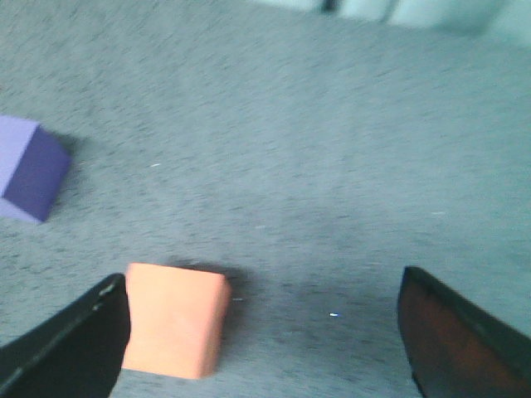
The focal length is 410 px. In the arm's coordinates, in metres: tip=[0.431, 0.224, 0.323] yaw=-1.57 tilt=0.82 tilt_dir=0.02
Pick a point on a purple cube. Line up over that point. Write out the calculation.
Purple cube: pixel (34, 161)
Spot straight below the gripper: (280, 357)
Offset right in the image ≈ -0.176 m
Offset up in the image ≈ 0.132 m
Image right, in the arm's axes = (cos(yaw), sin(yaw)) = (cos(-1.57), sin(-1.57)) = (0.001, -1.000)
Image up, in the arm's axes = (-sin(yaw), cos(yaw)) = (1.000, 0.001)
Move = offset right × image right + offset up × image up = -0.176 × (0.001, -1.000) + 0.132 × (1.000, 0.001) = (0.132, 0.176) m
Goal = tip + move = (0.431, 0.224) + (0.132, 0.176) = (0.563, 0.400) m
Length of the move = √(0.132² + 0.176²) = 0.220 m
Lined up already (within 0.02 m)? 0.220 ≥ 0.02, so no
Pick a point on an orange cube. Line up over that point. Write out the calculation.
Orange cube: pixel (177, 304)
Spot straight below the gripper: (280, 357)
Offset right in the image ≈ -0.061 m
Offset up in the image ≈ 0.026 m
Image right, in the arm's axes = (cos(yaw), sin(yaw)) = (cos(-1.57), sin(-1.57)) = (0.001, -1.000)
Image up, in the arm's axes = (-sin(yaw), cos(yaw)) = (1.000, 0.001)
Move = offset right × image right + offset up × image up = -0.061 × (0.001, -1.000) + 0.026 × (1.000, 0.001) = (0.026, 0.061) m
Goal = tip + move = (0.431, 0.224) + (0.026, 0.061) = (0.457, 0.285) m
Length of the move = √(0.026² + 0.061²) = 0.066 m
Lined up already (within 0.02 m)? 0.066 ≥ 0.02, so no
